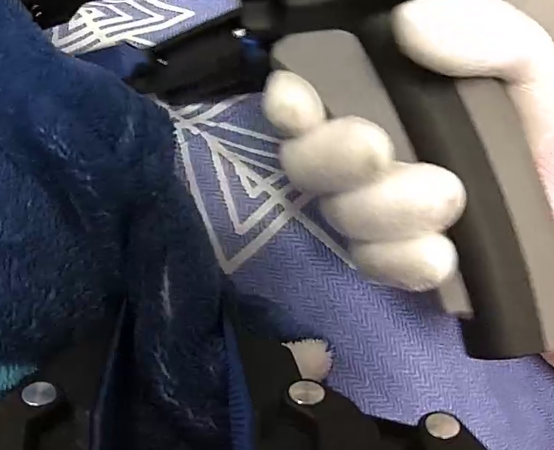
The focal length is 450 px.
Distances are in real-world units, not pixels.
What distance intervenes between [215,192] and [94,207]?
0.070m

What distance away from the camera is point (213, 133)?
189 mm

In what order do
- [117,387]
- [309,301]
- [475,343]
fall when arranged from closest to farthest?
[117,387] → [475,343] → [309,301]

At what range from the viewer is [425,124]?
11.0cm

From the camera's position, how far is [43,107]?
9.5cm

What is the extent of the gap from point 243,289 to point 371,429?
8.5 centimetres

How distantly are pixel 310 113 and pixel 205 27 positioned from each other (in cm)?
7.0

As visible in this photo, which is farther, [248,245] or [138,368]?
[248,245]

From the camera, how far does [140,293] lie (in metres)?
0.107

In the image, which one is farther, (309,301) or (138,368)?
(309,301)

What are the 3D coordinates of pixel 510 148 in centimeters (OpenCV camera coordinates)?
(6.3, -1.8, 10.8)

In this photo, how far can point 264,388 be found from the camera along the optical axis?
0.290 ft

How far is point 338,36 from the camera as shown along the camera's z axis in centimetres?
11.4

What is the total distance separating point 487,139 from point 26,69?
0.117 metres

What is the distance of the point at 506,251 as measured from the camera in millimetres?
107

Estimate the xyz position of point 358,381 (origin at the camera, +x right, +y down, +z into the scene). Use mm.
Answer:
(30, 53, 148)

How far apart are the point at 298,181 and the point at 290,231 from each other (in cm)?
4.8

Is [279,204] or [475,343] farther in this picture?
[279,204]

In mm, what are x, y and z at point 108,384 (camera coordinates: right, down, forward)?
(-32, 33, 83)

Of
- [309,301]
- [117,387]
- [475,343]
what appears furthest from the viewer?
[309,301]

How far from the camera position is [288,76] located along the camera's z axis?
116mm

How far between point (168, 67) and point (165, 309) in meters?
0.099

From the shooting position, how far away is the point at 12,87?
3.61 inches
